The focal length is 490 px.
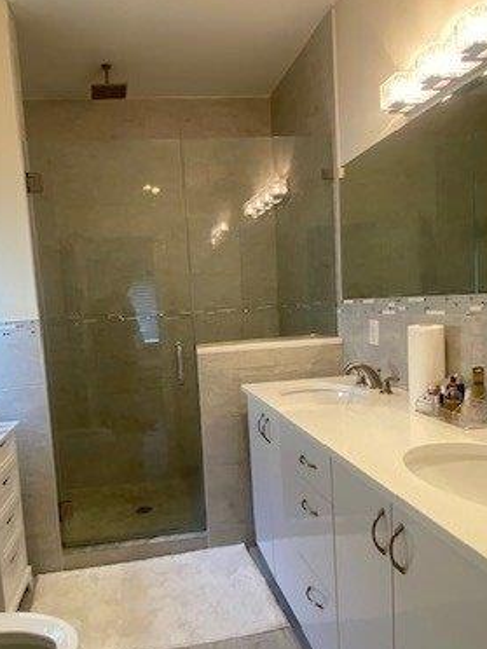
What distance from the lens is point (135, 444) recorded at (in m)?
2.88

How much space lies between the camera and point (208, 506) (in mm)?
2431

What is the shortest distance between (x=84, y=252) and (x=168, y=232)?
1.62ft

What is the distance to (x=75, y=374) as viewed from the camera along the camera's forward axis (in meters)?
2.65

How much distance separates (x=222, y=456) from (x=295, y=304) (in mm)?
1020

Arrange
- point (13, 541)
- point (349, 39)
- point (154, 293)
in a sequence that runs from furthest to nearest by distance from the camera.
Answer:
point (154, 293) > point (349, 39) > point (13, 541)

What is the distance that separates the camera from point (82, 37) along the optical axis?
2350 mm

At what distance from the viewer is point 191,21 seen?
2.36 meters

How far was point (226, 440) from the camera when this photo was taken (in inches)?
94.9

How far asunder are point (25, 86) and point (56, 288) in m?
1.20

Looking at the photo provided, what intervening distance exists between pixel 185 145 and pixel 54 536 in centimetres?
222

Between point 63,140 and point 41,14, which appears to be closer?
point 41,14

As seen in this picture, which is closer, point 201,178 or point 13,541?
point 13,541

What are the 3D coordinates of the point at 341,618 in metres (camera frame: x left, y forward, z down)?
(-0.26, 1.35, 0.82)

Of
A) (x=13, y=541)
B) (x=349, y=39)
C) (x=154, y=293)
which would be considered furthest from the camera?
(x=154, y=293)

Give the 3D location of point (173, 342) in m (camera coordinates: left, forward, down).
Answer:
(0.42, 2.78, 0.11)

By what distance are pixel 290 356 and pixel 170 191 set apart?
1.19 m

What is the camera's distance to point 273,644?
5.80ft

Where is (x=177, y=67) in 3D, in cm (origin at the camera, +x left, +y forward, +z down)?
(39, 276, -143)

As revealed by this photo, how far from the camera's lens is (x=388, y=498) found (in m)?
1.07

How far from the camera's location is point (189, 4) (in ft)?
7.29

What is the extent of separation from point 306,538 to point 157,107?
270 cm

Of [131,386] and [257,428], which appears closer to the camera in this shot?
[257,428]
